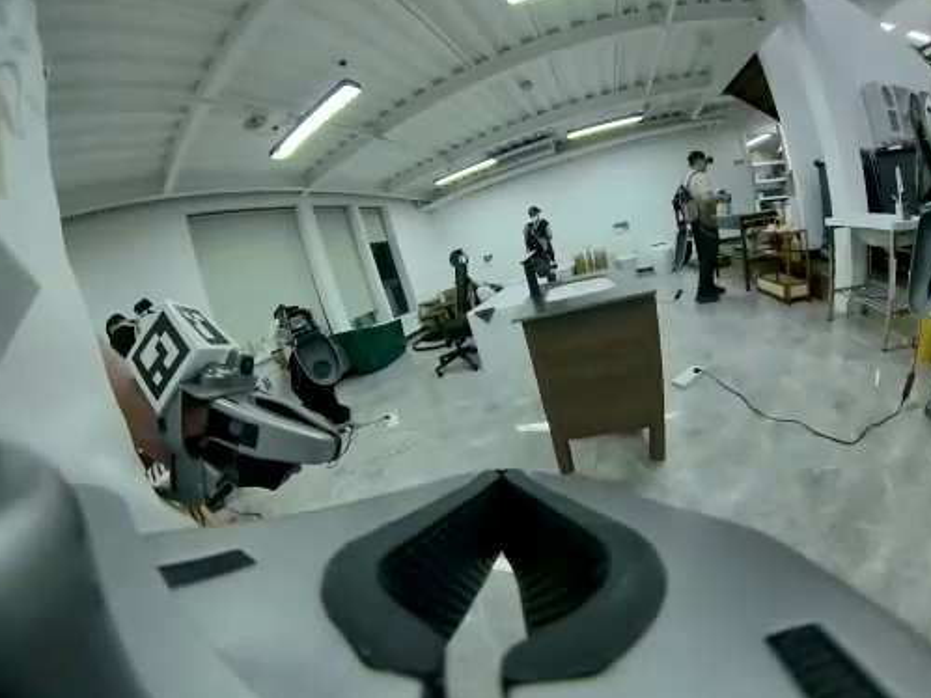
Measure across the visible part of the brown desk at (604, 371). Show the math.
True span: about 45.9 cm
Opposite edges: (537, 379), (663, 364)
Span in pixels = sqrt((663 - 537)^2 + (379 - 364)^2) = 127 px
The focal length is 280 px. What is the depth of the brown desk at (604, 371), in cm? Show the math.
Distance = focal length * true span / span in pixels = 280 * 45.9 / 127 = 101.2 cm
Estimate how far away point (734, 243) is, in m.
3.54
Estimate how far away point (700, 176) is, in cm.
243.5
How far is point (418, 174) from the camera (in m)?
4.32
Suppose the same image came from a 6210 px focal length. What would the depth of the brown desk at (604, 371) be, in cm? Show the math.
Distance = focal length * true span / span in pixels = 6210 * 45.9 / 127 = 2244.4 cm
